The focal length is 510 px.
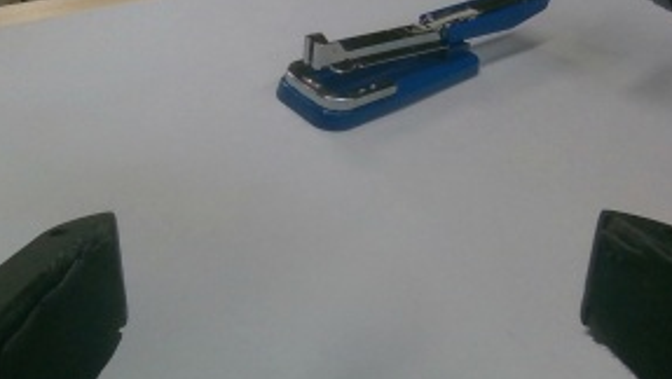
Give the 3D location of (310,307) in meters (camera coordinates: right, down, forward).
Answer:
(-0.010, 0.043, 0.184)

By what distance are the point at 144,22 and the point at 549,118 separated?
28.0 cm

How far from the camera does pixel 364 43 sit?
0.289m

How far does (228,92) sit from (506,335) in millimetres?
200

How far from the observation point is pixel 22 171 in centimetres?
22.4

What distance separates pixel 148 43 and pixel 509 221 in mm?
254

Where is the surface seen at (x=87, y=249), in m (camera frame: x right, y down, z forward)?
(-0.039, 0.009, 0.077)

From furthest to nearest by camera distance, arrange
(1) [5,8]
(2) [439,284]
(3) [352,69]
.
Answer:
(1) [5,8], (3) [352,69], (2) [439,284]

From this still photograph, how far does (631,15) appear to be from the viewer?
45.7 centimetres

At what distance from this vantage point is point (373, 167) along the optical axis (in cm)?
25.3

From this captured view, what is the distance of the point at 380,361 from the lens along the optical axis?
0.170m

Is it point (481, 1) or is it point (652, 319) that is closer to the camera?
point (652, 319)

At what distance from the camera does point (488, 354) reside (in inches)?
6.96

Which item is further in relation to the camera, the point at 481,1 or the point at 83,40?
the point at 481,1

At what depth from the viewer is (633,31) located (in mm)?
428

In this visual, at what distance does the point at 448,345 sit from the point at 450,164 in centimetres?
10.8

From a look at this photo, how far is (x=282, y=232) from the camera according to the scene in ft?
0.695

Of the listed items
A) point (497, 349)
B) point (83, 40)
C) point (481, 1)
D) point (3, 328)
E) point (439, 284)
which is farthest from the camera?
point (481, 1)

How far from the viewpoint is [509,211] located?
23.8 cm

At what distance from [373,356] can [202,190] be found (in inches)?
4.25

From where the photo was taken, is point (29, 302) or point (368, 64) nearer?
point (29, 302)

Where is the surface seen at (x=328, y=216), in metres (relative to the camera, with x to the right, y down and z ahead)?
(-0.003, 0.012, 0.222)

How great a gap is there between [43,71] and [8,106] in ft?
0.135
